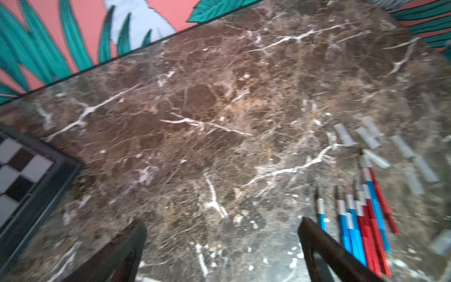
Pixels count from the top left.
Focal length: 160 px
fingertip approach offset of the checkered board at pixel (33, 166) - 0.120 m.
sideways alignment to the checkered board - Left 0.267 m.
